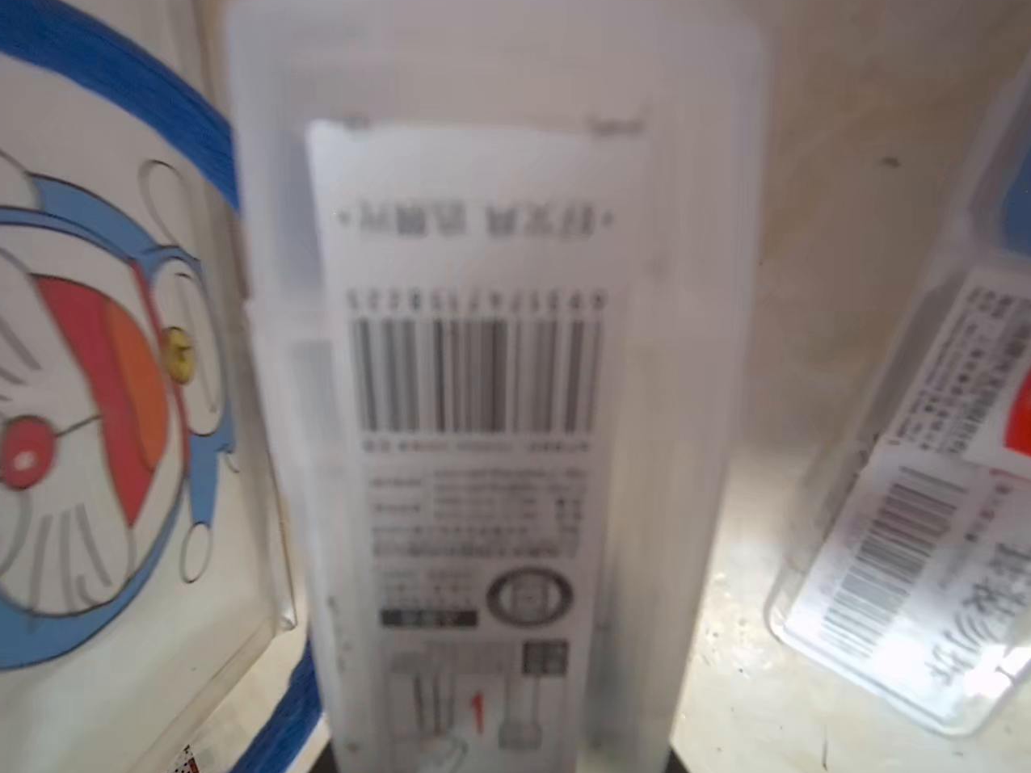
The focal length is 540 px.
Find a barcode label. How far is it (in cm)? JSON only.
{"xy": [921, 502], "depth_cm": 10.2}
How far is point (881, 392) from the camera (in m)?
0.10
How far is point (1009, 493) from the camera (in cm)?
9.3
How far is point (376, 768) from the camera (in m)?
0.06
